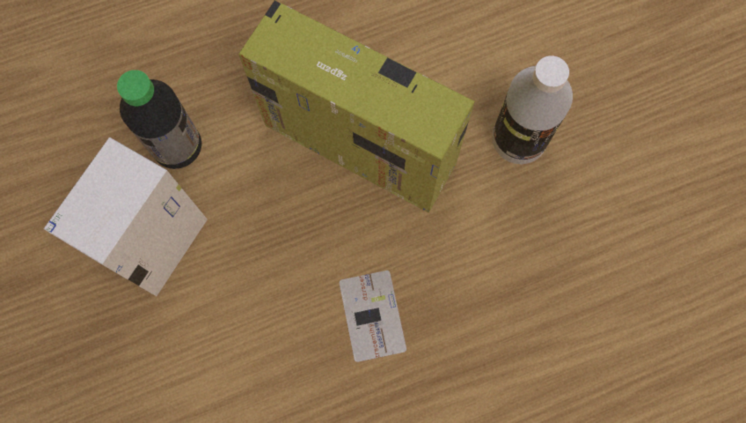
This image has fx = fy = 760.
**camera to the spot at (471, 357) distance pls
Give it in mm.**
775 mm

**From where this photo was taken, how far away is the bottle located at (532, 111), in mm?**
712 mm

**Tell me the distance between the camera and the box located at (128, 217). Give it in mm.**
647 mm

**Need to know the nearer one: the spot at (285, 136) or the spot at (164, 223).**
the spot at (164, 223)

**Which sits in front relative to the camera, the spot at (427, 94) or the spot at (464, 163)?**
the spot at (427, 94)

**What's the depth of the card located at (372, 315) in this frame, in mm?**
786 mm

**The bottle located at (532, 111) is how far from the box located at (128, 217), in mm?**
375 mm

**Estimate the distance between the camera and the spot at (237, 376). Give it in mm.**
771 mm

